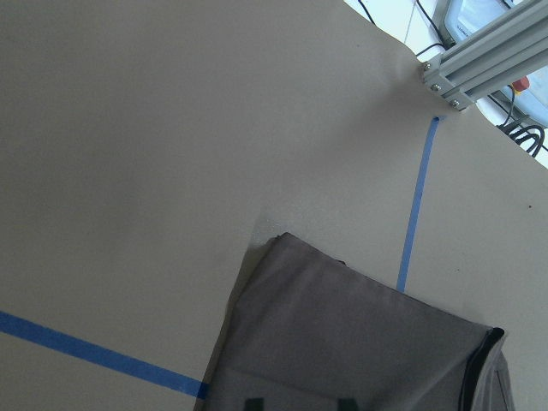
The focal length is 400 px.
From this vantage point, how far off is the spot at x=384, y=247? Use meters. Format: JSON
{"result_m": 0.379}
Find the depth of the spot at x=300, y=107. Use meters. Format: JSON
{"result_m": 0.369}
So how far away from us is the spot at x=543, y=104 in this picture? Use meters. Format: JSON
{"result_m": 0.733}
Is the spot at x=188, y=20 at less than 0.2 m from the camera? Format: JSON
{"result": false}
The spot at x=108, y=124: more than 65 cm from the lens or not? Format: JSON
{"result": false}
